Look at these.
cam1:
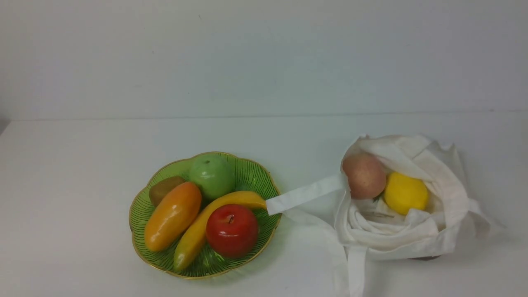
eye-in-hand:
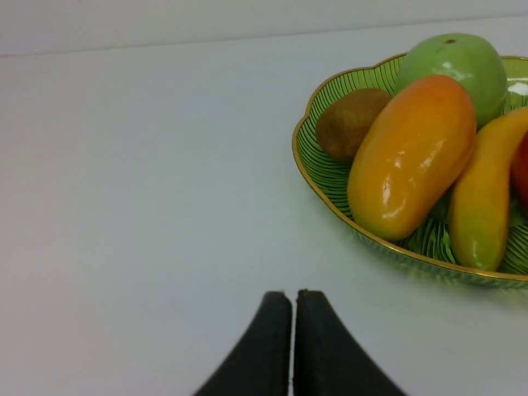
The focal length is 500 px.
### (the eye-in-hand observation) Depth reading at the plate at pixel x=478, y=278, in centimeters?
24.7 centimetres

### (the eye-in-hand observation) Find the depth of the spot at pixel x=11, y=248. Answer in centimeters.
33.5 centimetres

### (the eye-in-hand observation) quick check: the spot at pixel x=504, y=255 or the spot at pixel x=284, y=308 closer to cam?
The spot at pixel x=284, y=308

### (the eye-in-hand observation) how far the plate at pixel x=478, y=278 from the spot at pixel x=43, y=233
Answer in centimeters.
27.5 centimetres

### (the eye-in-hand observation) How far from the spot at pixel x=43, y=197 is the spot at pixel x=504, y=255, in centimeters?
31.7 centimetres

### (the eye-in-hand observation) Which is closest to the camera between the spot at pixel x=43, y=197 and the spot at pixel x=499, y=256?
The spot at pixel x=499, y=256

